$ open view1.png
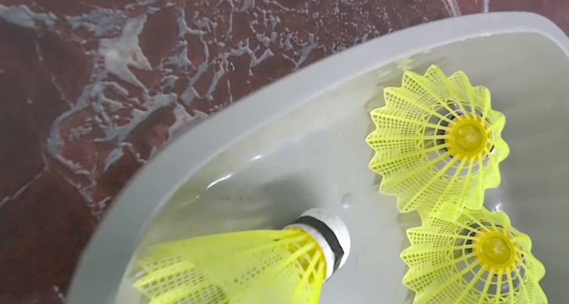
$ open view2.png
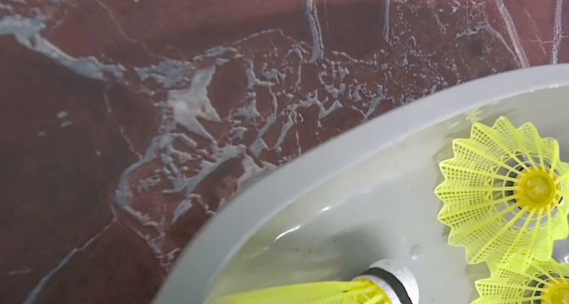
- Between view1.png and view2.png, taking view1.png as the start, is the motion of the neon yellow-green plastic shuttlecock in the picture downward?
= yes
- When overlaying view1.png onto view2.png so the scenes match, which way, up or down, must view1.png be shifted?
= down
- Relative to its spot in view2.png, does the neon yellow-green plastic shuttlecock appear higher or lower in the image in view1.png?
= higher
